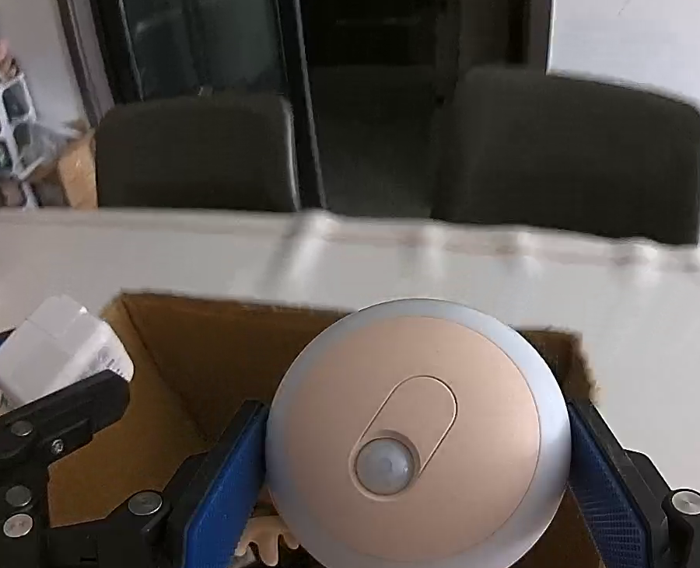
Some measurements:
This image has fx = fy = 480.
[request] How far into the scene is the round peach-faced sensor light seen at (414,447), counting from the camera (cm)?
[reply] 8.9 cm
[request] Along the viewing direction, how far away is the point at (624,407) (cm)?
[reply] 31.9 cm
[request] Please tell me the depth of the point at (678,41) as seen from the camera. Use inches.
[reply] 36.3 in
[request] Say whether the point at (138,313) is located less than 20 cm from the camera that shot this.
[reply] no
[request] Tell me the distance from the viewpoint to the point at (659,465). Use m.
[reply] 0.275 m
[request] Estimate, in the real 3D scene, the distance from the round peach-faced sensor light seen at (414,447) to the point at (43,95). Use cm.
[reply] 209.4 cm
